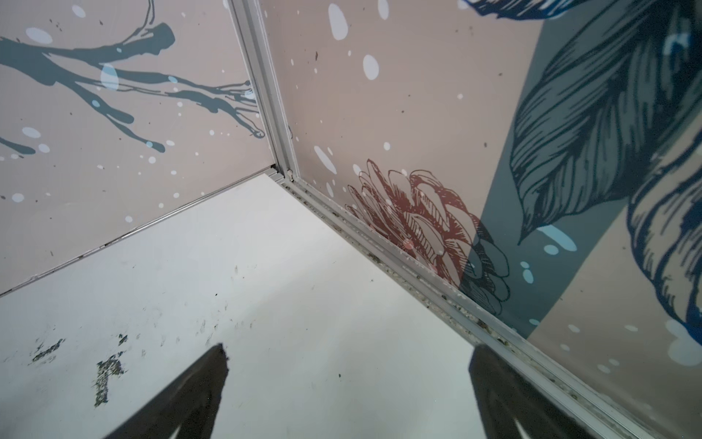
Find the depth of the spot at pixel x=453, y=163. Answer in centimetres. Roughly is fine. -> 25 cm
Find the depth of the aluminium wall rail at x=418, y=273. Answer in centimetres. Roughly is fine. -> 36 cm
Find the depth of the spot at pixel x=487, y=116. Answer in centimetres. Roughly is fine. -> 20 cm
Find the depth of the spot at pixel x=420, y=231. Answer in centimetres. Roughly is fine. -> 34 cm
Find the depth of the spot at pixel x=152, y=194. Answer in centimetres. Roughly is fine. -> 44 cm
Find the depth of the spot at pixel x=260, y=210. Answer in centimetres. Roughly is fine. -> 42 cm
